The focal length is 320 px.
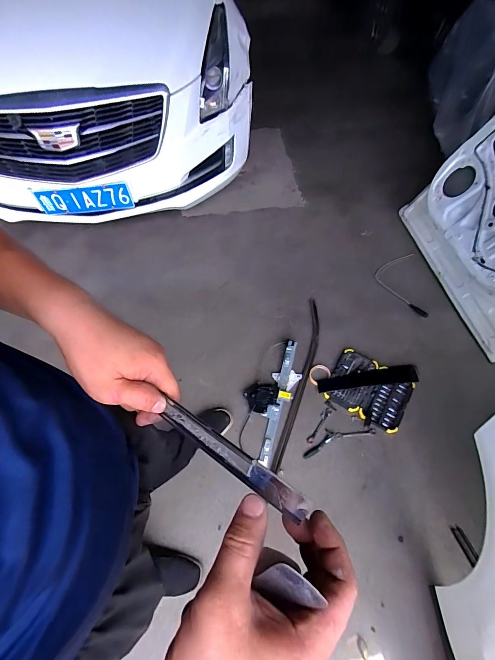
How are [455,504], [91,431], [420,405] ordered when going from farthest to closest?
[420,405] → [455,504] → [91,431]

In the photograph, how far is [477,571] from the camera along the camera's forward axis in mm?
751

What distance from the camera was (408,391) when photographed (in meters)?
1.329

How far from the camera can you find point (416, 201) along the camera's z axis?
69.99 inches

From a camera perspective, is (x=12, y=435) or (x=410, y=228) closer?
(x=12, y=435)

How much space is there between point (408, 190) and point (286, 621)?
2.182 m

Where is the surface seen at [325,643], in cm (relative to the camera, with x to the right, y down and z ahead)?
(4.6, 18.6, 19.2)

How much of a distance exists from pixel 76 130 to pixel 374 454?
1779 millimetres

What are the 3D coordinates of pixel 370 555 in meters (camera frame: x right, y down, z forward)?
(0.407, 0.747, 1.074)

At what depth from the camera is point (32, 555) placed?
0.712 ft

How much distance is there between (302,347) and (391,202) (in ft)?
3.668

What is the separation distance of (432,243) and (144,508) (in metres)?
1.736

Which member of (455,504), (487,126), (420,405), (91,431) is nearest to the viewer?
(91,431)

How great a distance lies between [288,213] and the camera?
6.323 feet

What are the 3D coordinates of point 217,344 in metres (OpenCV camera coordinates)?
(-0.145, 0.069, 1.550)

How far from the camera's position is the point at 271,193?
2.025 metres

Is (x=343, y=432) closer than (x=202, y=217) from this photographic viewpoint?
Yes

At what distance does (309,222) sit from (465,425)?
4.111 feet

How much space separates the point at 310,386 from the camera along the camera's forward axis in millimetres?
1373

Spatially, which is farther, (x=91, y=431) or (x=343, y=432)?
(x=343, y=432)

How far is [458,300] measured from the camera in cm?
152.9

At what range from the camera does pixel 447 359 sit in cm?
138.6

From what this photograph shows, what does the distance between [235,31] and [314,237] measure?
3.681ft
